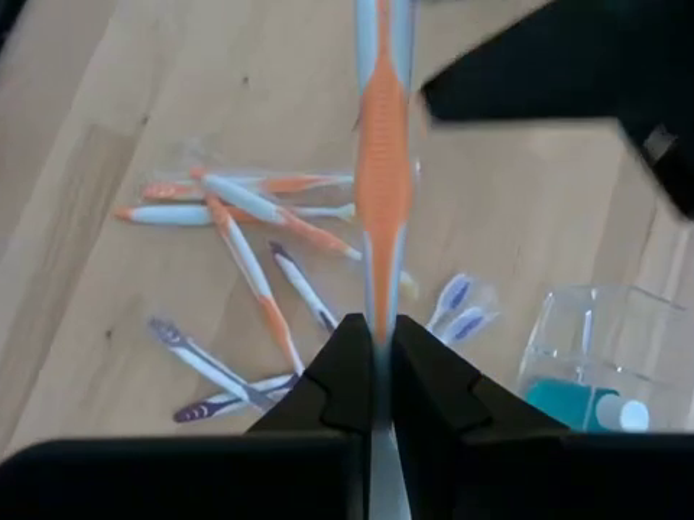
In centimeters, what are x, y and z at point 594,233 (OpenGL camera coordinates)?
(21.7, 2.3, -41.2)

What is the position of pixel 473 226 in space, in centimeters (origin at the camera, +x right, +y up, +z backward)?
(10.2, 2.7, -37.9)

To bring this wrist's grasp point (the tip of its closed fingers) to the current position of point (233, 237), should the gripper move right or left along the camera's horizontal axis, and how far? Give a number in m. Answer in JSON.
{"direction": "left", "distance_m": 0.085}

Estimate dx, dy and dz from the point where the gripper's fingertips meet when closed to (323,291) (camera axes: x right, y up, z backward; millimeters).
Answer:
(-25, -5, -230)

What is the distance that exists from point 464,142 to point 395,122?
303 millimetres

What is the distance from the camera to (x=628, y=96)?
0.362ft

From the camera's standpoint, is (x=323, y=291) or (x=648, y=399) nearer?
(x=323, y=291)

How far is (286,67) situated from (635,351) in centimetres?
38.2

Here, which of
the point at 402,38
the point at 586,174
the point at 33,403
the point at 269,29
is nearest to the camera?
the point at 402,38

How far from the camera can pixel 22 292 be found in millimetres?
288

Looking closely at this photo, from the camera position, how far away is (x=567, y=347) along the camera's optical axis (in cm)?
39.9

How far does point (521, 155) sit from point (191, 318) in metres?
0.293

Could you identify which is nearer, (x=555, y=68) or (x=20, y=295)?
(x=555, y=68)

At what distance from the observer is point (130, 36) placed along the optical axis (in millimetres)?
313

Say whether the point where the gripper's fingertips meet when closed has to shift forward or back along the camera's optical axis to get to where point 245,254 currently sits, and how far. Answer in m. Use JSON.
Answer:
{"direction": "forward", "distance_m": 0.208}

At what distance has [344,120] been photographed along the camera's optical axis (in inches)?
13.86

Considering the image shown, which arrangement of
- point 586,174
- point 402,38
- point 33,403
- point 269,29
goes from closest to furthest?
1. point 402,38
2. point 33,403
3. point 269,29
4. point 586,174

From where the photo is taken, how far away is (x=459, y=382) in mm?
72

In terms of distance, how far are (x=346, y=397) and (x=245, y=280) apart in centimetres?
26.7

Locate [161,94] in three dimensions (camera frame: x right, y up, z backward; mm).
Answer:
(-127, 114, -317)

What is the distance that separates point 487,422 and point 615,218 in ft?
1.395

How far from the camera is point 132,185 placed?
30.8cm

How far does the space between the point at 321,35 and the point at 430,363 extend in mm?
331

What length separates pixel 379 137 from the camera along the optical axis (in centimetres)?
9.8

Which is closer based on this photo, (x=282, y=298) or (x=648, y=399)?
(x=282, y=298)

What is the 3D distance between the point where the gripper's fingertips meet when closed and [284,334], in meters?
0.221

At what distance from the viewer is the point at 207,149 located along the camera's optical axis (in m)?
0.323
